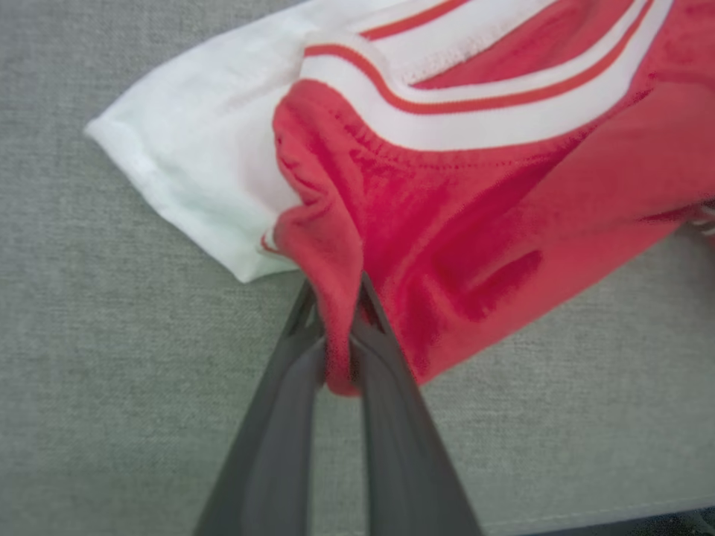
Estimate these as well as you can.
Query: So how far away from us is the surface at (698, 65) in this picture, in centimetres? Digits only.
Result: 12.7
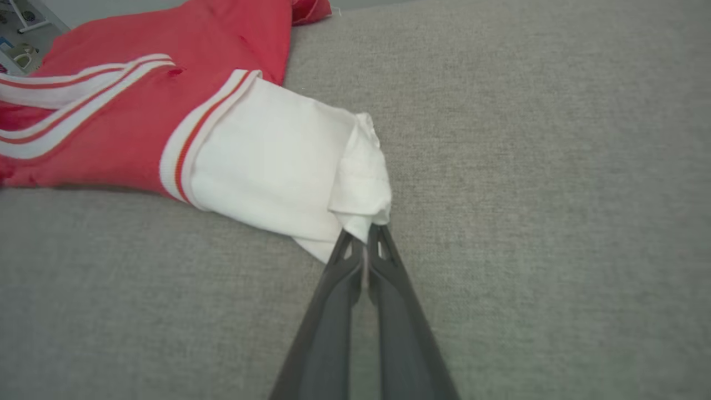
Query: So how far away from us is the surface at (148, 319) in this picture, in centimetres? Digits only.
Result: 11.1
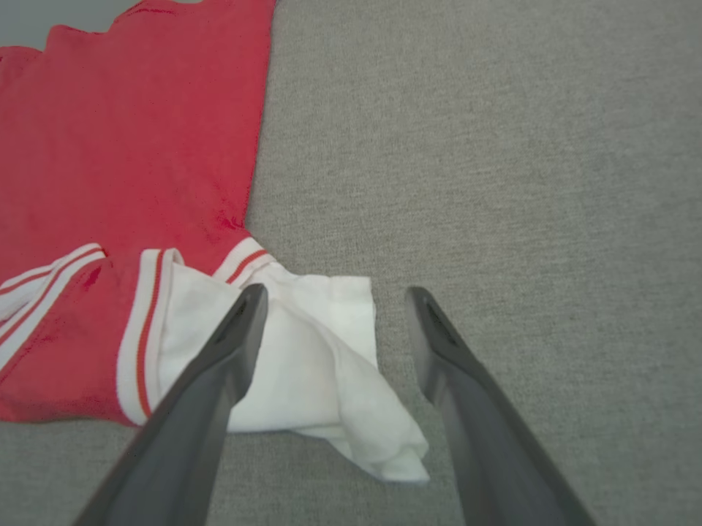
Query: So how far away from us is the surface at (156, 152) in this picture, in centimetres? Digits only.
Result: 20.8
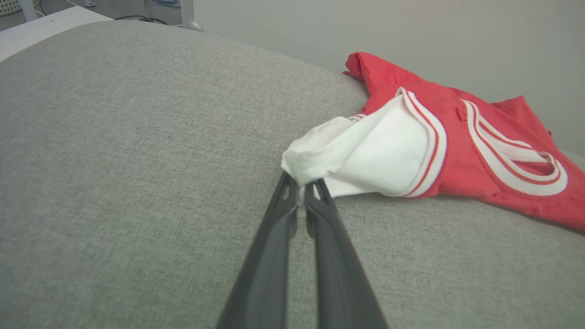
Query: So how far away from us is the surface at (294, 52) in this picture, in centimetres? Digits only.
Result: 49.9
